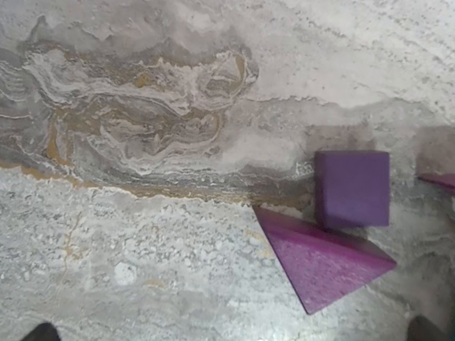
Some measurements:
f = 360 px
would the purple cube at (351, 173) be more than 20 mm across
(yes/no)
Yes

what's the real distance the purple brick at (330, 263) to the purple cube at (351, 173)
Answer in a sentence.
The estimated distance from the purple cube at (351, 173) to the purple brick at (330, 263) is 36 mm.

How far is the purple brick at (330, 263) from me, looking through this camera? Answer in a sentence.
In this image, the depth of the purple brick at (330, 263) is roughly 140 mm.

